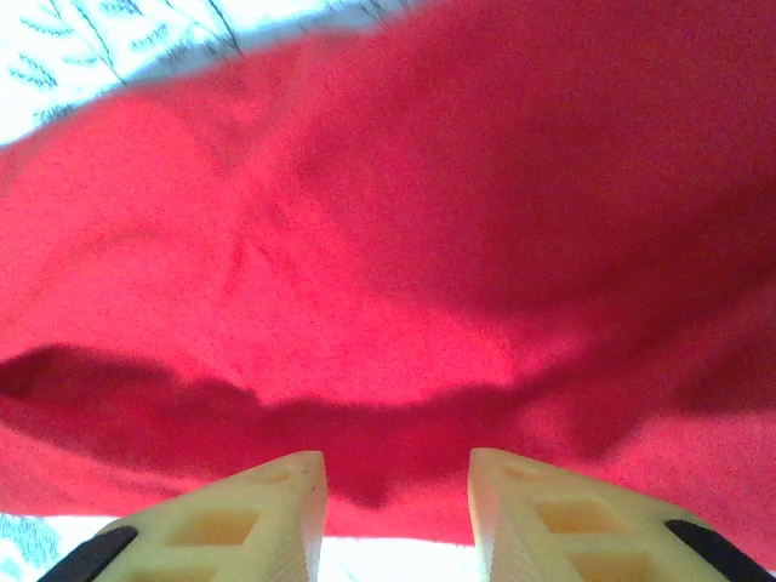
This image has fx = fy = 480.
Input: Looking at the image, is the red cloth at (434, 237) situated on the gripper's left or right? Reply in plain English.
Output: Right, as far as I can tell.
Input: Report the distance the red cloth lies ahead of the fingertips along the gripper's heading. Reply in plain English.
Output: Roughly 50 millimetres.
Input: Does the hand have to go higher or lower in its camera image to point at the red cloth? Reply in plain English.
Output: Go up.
